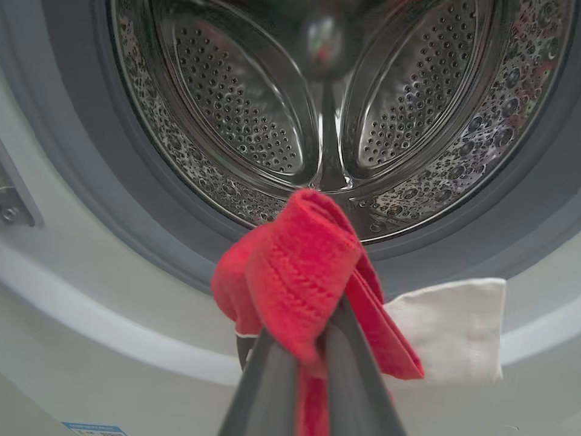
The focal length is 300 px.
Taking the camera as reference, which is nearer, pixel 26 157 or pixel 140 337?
pixel 26 157

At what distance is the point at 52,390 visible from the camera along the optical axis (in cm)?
24.5

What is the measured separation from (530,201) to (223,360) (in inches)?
9.29

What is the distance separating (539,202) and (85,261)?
266 mm

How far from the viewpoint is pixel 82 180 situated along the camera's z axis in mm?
148

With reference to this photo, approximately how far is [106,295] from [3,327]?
0.08 metres

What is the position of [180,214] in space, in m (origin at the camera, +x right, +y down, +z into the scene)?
(-0.073, -0.002, 0.202)

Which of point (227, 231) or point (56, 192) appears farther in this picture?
point (227, 231)

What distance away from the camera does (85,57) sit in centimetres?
14.1

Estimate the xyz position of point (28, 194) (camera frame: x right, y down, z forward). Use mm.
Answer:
(-134, -12, 155)

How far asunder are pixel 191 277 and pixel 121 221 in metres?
0.05

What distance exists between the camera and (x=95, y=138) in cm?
14.4

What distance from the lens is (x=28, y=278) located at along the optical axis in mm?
177

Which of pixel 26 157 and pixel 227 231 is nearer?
pixel 26 157

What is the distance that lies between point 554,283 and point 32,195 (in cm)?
29.8

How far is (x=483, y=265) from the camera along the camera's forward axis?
171mm

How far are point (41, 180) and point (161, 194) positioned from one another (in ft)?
0.20

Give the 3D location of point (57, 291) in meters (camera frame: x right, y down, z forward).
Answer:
(-0.145, 0.046, 0.186)

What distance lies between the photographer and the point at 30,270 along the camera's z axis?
0.584ft

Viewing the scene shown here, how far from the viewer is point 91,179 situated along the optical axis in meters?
0.15

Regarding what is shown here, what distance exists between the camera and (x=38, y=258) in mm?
177
